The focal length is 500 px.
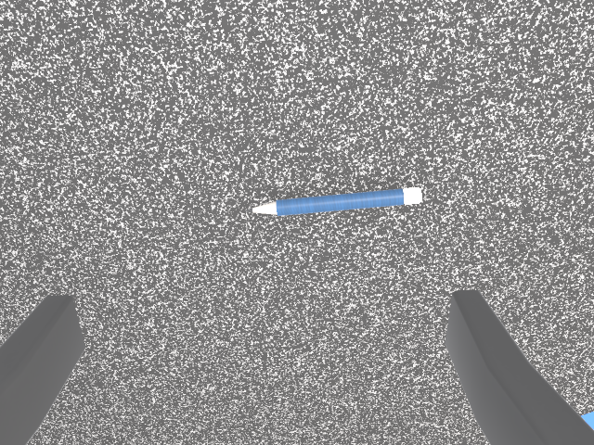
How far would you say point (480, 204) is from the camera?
24.9 cm

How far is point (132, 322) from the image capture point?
0.285 m

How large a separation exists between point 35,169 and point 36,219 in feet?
0.092

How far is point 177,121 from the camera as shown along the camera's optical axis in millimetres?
232

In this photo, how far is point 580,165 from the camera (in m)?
0.239

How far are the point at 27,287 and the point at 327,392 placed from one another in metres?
0.185

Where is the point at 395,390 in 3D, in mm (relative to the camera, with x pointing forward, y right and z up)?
(308, 61, -104)

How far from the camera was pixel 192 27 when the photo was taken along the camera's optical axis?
213 millimetres

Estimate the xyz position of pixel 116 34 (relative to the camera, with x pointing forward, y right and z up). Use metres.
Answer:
(0.214, -0.078, 0.081)

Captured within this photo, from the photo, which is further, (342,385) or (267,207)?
(342,385)

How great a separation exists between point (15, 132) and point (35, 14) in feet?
0.184

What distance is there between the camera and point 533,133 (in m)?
0.232

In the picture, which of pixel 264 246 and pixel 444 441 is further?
pixel 444 441

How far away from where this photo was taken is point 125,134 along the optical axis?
0.235 metres

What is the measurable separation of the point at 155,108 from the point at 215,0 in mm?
55

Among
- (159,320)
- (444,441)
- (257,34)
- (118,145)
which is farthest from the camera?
(444,441)

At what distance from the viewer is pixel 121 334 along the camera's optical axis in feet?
0.950

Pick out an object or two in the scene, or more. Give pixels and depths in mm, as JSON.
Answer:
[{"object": "pen", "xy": [341, 202], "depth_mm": 241}]
